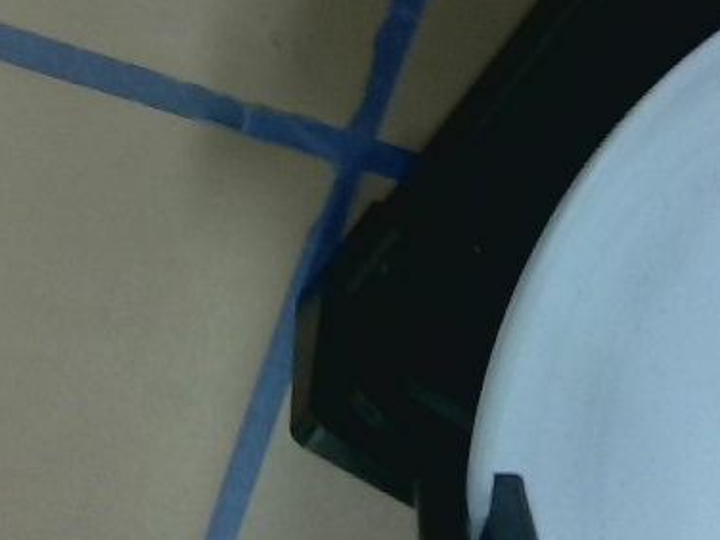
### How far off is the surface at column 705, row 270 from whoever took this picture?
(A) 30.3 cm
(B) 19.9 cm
B

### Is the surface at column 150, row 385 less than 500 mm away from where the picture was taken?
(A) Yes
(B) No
A

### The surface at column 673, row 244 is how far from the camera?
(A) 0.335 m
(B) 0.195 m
B

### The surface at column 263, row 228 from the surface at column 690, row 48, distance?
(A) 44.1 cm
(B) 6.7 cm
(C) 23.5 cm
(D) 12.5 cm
D

